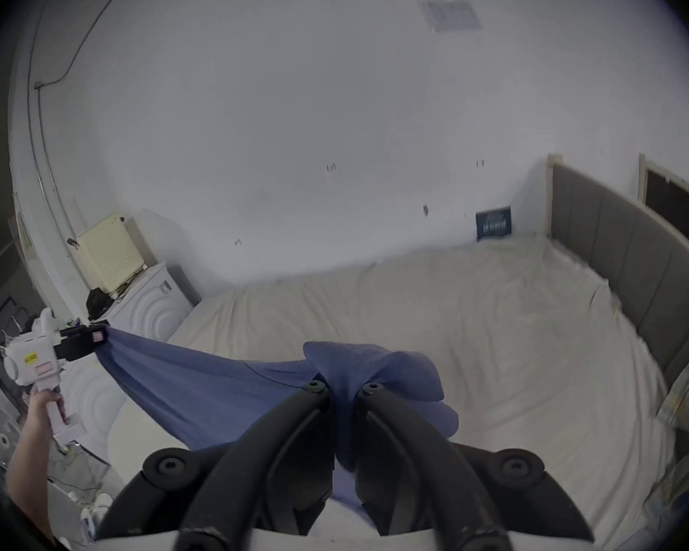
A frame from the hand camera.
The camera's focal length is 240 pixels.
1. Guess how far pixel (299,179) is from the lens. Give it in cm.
That's 96.6 cm.
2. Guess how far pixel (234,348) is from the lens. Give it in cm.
That's 84.5 cm.
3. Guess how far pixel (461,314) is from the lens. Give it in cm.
That's 64.2 cm.
